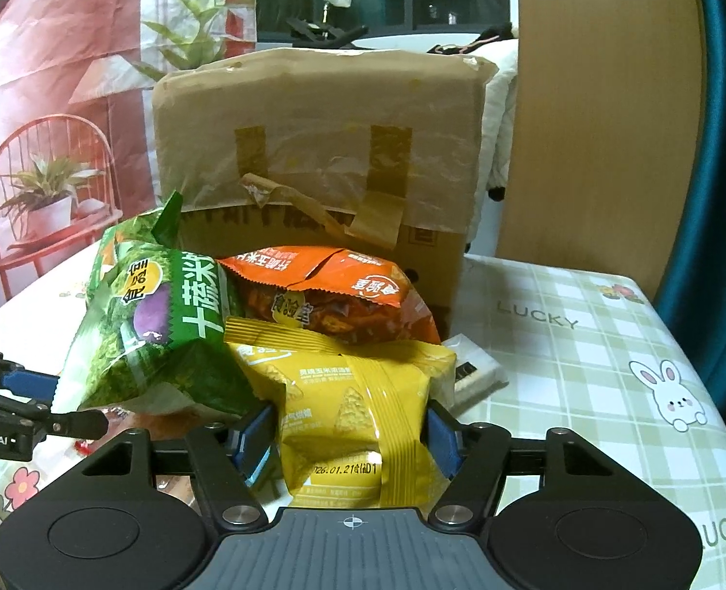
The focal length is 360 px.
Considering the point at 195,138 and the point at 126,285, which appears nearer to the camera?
the point at 126,285

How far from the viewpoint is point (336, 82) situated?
0.699 ft

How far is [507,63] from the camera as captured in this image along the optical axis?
0.583 metres

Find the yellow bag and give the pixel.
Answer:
(351,407)

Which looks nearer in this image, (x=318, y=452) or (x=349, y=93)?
(x=318, y=452)

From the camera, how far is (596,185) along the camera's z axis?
451mm

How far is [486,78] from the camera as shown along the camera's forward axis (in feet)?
0.650

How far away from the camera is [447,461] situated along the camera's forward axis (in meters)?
0.093

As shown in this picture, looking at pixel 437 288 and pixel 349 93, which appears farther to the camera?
pixel 437 288

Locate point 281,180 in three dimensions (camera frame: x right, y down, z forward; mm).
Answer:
(-62, -89, 264)

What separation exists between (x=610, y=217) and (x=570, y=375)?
34.2cm

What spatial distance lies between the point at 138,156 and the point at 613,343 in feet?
3.712

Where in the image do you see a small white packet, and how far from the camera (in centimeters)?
(477, 373), 24.0 centimeters

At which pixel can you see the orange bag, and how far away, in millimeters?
[327, 291], 146 millimeters

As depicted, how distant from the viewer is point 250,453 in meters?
0.090

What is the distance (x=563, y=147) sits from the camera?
46.7 centimetres

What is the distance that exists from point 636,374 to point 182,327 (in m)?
0.352

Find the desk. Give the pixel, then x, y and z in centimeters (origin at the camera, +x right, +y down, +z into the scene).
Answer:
[583,373], at (18.7, 6.2, 25.8)

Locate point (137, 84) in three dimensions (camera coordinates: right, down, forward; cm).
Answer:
(-61.4, -60.4, 73.1)

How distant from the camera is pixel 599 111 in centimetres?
39.9

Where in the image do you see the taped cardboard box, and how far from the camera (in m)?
(317, 146), 0.242 m

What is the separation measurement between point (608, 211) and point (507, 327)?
323 mm
